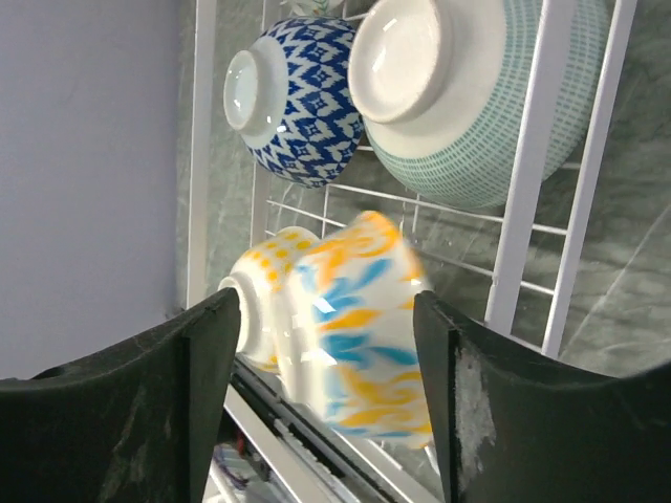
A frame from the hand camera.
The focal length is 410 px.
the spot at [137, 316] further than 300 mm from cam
yes

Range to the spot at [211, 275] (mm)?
around 578 mm

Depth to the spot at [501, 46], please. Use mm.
around 137 mm

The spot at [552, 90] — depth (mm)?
around 113 mm

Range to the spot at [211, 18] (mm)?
around 292 mm

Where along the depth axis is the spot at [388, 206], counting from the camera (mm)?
around 304 mm

